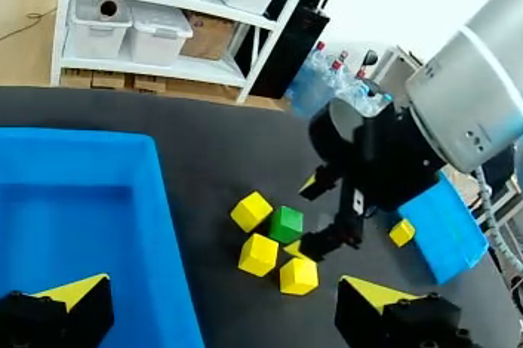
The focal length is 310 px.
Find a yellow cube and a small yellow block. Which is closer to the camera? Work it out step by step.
Yellow cube: at (260, 252), depth ≈ 30.7 cm
Small yellow block: at (249, 212), depth ≈ 34.2 cm
Comparison: 30.7 < 34.2
Answer: yellow cube
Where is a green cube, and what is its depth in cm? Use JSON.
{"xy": [286, 227], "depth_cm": 34.5}
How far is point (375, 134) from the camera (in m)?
0.245
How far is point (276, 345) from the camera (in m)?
0.270
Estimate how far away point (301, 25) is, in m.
1.669
